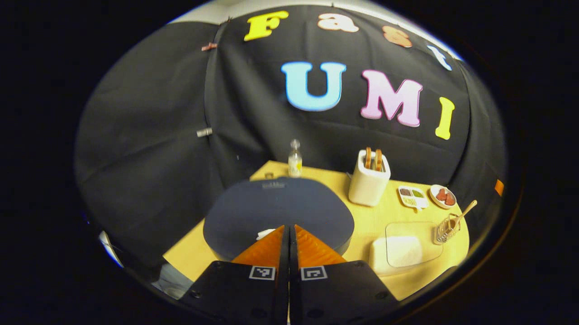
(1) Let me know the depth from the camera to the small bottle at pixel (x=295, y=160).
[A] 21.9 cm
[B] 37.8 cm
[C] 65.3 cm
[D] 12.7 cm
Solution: C
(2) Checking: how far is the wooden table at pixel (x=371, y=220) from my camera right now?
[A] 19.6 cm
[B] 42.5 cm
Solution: B
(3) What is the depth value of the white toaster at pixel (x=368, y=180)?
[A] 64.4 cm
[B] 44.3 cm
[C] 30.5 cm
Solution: B
